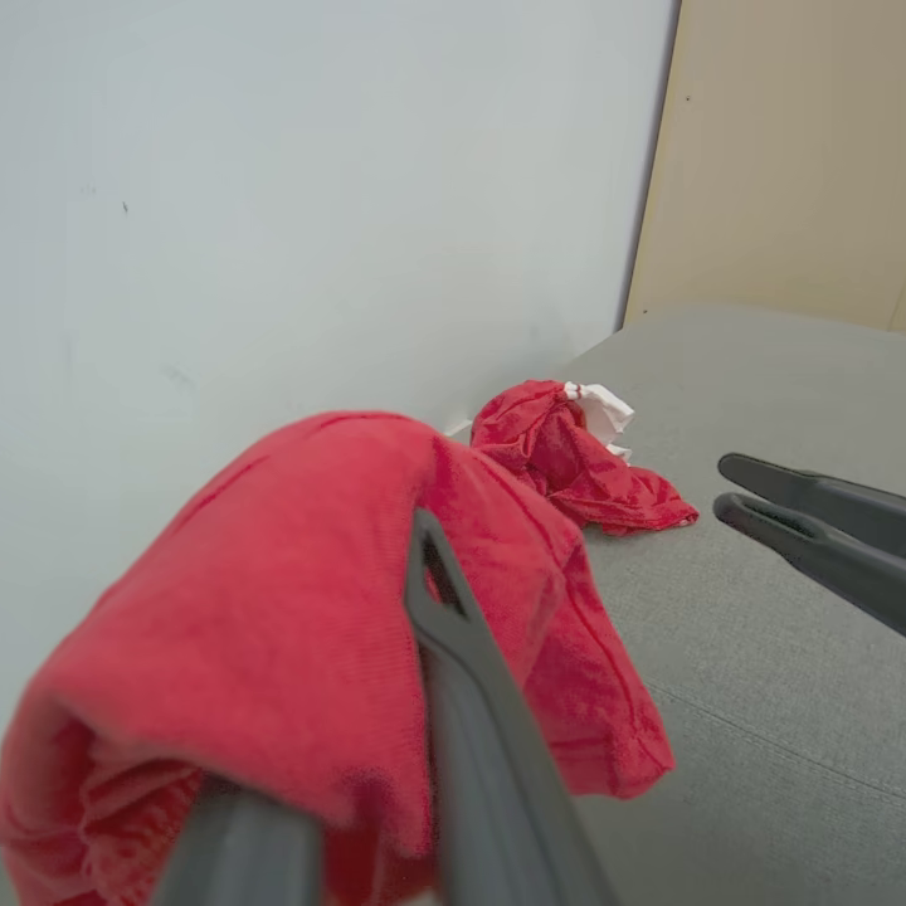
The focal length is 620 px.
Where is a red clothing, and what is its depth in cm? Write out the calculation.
Position in the image: (615, 495)
Edges: (495, 399), (671, 526)
Size in the image = sqrt((671 - 495)**2 + (526 - 399)**2) = 217 px
Real size ~ 18.3 cm
Depth = focal length * real size / size in the image = 620 * 18.3 / 217 = 52.3 cm
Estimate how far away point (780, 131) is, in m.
1.195
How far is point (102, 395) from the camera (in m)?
0.596
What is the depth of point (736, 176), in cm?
127.9
